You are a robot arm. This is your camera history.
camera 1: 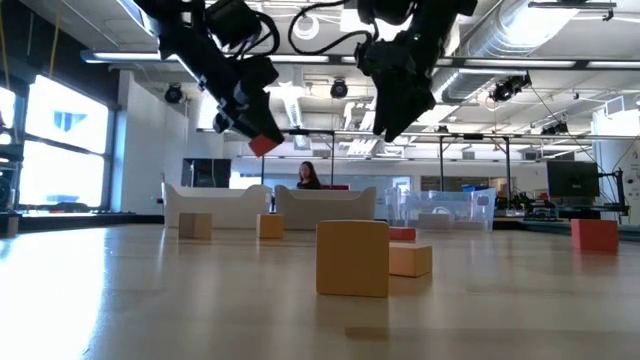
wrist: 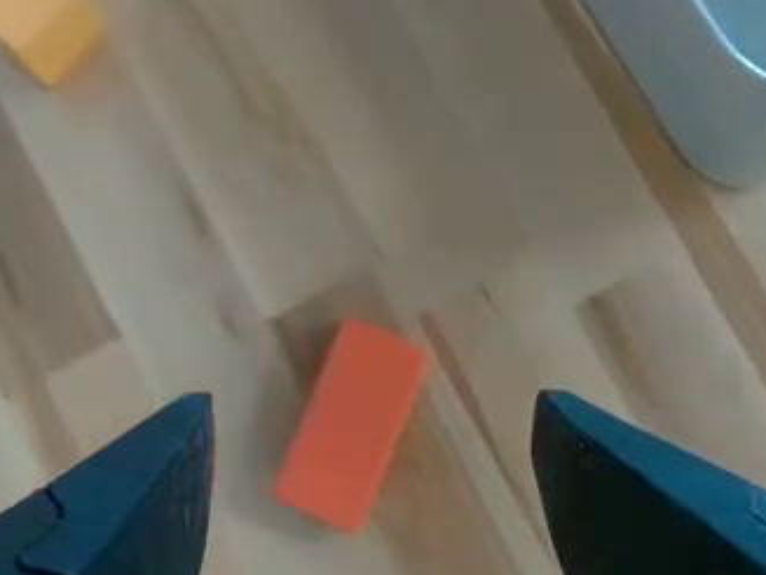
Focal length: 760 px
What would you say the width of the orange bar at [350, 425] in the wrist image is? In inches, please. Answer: 1.2
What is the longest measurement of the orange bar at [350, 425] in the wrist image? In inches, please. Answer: 2.5
